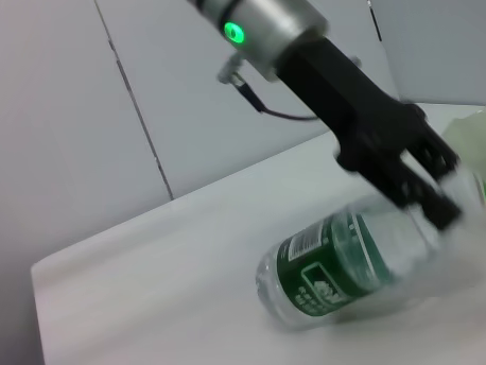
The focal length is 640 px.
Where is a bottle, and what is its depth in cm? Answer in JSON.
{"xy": [366, 247], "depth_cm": 41.5}
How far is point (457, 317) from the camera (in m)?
0.405
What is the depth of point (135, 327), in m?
0.566
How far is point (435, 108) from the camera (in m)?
0.962
